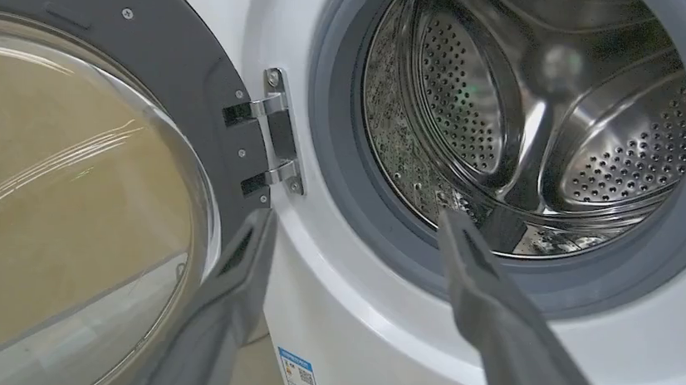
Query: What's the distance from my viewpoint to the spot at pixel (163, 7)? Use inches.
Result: Estimated at 12.8 inches.
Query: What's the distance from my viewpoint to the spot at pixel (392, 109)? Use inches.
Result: Estimated at 28.4 inches.
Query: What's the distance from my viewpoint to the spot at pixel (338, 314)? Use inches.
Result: Estimated at 19.4 inches.
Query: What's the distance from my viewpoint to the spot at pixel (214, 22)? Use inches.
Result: Estimated at 16.7 inches.
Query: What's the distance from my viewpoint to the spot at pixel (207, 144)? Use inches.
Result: Estimated at 14.7 inches.
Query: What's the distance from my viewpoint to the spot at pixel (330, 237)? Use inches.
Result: Estimated at 18.7 inches.
